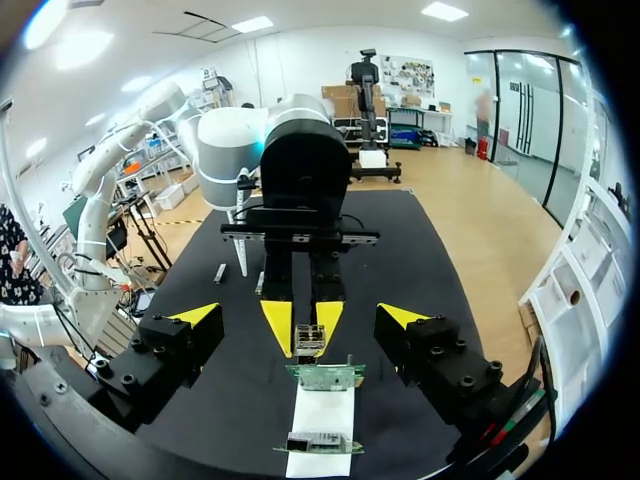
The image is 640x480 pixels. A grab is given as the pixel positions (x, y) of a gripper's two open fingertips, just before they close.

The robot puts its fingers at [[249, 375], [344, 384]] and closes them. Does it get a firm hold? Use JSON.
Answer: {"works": false, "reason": "misses"}

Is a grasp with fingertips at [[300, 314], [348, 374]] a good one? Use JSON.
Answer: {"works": true}

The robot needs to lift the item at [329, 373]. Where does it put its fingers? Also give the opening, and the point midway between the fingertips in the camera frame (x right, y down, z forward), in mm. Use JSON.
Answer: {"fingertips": [[272, 354], [334, 347]], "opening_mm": 48, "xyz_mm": [-2, 90, 141]}

